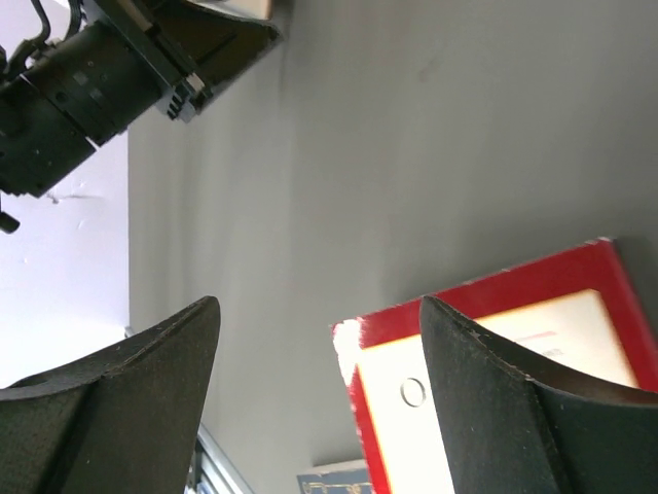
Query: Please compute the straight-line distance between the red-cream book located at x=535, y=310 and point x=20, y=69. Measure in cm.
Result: 29.7 centimetres
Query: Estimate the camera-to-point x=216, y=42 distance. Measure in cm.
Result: 27.8 centimetres
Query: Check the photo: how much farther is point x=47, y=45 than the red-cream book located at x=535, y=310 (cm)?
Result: 8.2 centimetres
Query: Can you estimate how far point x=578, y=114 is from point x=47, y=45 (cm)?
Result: 29.1 centimetres
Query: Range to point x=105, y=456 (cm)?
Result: 7.1 centimetres
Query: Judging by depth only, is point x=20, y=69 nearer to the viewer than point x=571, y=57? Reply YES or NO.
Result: NO
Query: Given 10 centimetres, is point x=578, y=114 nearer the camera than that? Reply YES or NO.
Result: NO
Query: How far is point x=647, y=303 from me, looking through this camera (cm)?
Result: 14.5 centimetres
